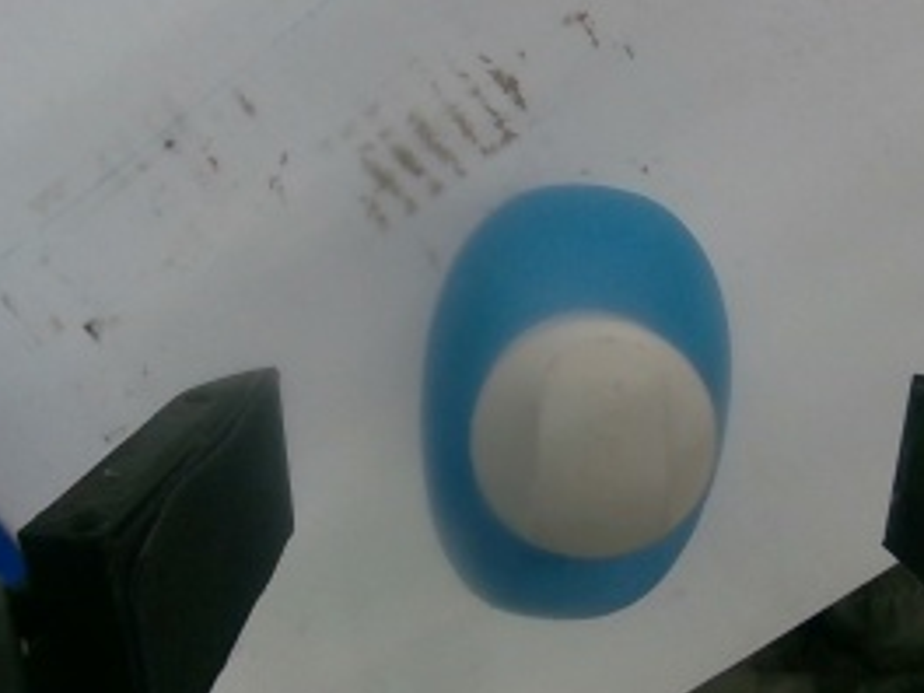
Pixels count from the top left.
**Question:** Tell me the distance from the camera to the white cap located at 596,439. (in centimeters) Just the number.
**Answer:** 9.3

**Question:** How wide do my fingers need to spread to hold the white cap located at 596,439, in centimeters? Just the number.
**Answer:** 3.2

